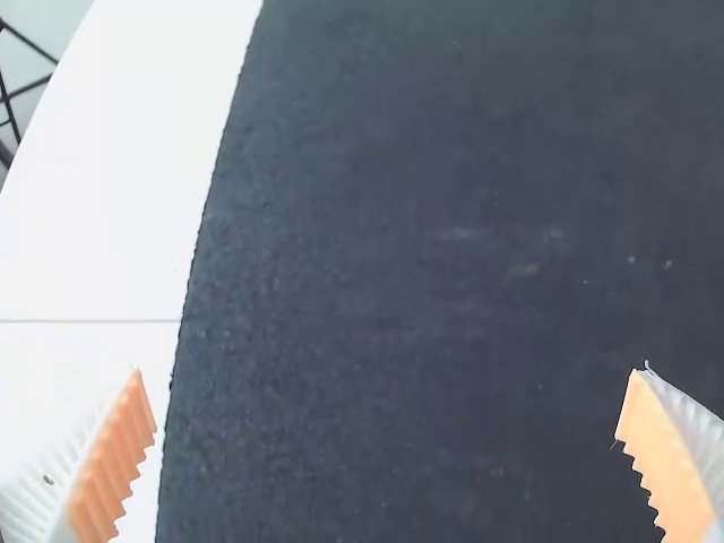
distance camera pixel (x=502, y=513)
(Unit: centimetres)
The depth is 31.1cm.
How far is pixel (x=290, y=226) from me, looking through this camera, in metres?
Its depth is about 0.412m.
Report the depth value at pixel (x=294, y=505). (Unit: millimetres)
The depth is 326mm.
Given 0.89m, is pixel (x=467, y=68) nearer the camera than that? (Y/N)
Y.
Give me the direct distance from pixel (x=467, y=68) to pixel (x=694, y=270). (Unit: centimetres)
They're about 23.5cm apart.
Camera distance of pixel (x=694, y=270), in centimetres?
35.9cm from the camera.
